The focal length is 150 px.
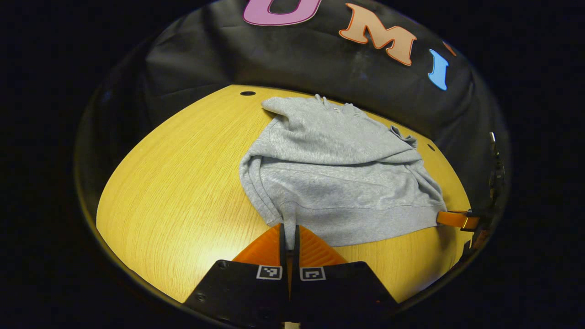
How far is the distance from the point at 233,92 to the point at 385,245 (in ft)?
1.911

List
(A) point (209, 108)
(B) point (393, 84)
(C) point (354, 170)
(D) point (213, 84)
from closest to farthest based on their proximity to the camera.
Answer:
(C) point (354, 170) < (A) point (209, 108) < (B) point (393, 84) < (D) point (213, 84)

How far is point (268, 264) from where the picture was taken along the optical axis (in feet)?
0.243

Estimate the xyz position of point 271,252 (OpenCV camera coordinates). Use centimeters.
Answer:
(-1.5, 7.0, 9.0)

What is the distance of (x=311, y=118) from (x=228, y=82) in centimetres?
46.8

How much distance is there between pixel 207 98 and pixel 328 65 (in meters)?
0.429

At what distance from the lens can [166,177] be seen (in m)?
0.156

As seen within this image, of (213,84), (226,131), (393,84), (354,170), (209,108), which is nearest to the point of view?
(354,170)

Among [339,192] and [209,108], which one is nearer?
[339,192]

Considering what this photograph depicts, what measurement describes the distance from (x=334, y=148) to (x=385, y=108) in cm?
47.2

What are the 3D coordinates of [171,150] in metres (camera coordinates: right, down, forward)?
(-0.214, -0.035, 0.192)

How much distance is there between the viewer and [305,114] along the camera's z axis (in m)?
0.262

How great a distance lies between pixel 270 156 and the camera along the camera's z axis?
19.6 cm

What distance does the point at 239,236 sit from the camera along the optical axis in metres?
0.130

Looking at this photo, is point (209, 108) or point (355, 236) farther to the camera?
point (209, 108)

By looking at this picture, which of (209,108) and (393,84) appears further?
(393,84)

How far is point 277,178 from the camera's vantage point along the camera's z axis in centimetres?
17.6

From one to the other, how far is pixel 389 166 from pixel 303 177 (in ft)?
0.599

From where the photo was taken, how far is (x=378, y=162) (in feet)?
0.779

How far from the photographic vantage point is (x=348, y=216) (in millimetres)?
154

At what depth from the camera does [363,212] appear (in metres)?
0.160

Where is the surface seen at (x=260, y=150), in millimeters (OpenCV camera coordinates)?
(-42, -26, 192)

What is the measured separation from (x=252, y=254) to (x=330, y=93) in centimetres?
56.8
